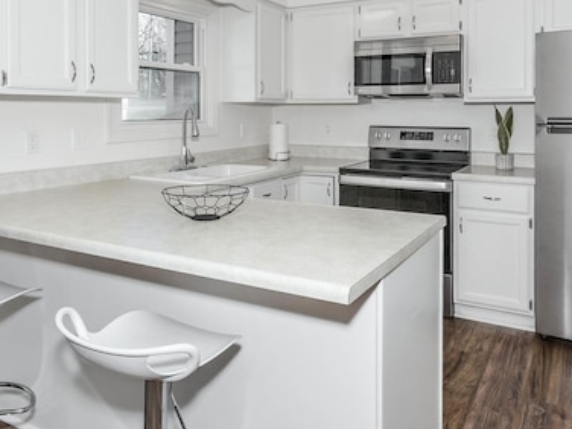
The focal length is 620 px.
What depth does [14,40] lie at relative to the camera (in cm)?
254

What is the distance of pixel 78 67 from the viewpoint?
284 cm

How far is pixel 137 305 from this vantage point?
6.68 feet

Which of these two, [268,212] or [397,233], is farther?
[268,212]

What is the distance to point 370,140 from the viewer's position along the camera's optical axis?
188 inches

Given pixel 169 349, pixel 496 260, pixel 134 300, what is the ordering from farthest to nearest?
pixel 496 260 → pixel 134 300 → pixel 169 349

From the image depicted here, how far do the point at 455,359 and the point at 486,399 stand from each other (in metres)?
0.48

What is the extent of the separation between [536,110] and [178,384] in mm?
2494

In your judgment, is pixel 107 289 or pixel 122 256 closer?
pixel 122 256

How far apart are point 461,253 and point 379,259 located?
2.53m

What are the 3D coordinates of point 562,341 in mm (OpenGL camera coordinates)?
(1569, -725, -3575)

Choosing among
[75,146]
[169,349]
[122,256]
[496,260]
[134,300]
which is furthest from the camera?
[496,260]

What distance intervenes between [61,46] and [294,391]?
1.89 meters

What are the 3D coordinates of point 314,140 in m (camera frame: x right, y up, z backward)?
(0.22, 0.59, -5.04)

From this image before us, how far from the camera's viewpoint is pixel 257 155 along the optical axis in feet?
15.9

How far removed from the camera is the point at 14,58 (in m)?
2.54

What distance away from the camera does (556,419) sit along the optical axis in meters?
2.64

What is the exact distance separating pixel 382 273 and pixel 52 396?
153 cm

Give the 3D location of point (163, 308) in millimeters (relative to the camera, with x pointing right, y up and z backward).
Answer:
(-393, -300, -1973)

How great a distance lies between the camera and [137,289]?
2026 millimetres

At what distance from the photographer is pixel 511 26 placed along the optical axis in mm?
3977

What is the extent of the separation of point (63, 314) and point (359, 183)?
2825mm
